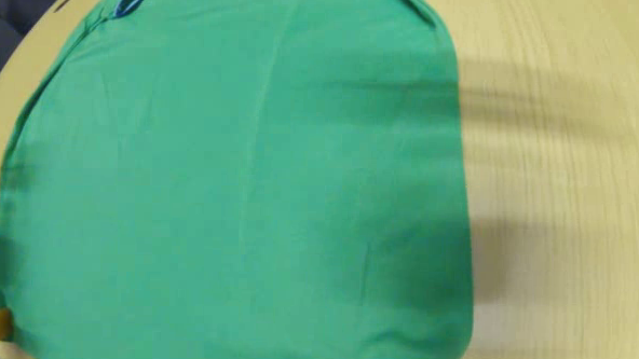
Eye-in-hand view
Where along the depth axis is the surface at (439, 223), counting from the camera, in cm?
The camera is 13.3 cm from the surface at (439, 223).

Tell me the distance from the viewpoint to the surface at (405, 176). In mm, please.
About 142 mm.

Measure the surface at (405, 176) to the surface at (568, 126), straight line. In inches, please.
Estimated: 3.3 in.

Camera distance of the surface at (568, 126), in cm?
Looks like 13.3 cm.

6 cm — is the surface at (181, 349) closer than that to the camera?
no

